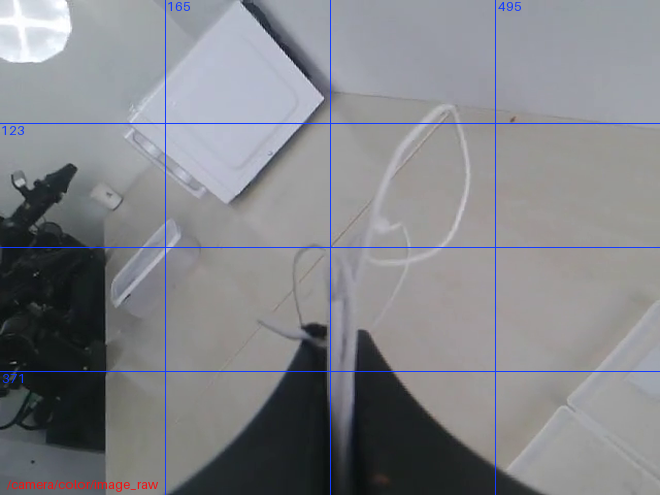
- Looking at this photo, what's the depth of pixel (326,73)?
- About 1009 mm
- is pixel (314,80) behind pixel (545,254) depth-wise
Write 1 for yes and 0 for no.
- 1
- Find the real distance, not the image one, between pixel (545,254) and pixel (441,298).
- About 102 mm
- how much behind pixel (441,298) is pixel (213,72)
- About 458 mm
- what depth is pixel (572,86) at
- About 485 mm
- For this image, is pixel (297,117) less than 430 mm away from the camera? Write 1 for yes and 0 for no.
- 0
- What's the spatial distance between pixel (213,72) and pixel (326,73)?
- About 218 mm
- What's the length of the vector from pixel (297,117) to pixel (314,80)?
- About 101 mm
